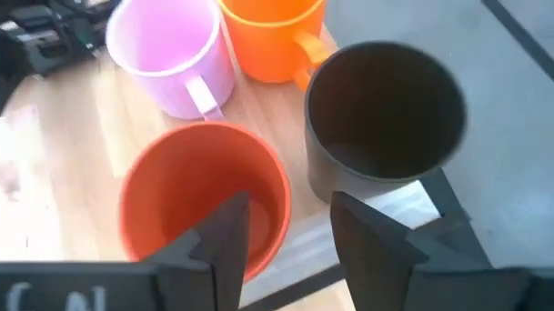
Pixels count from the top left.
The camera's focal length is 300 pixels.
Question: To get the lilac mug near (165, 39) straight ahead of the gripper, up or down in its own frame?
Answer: Up

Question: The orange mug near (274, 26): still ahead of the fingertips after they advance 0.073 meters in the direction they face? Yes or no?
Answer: Yes

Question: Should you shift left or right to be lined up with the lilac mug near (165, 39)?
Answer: Left

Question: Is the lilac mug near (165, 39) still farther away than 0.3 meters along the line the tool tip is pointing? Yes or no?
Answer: No

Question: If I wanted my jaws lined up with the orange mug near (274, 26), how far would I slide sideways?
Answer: 0.003 meters left

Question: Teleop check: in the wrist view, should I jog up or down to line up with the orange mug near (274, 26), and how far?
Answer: 0.073 meters up

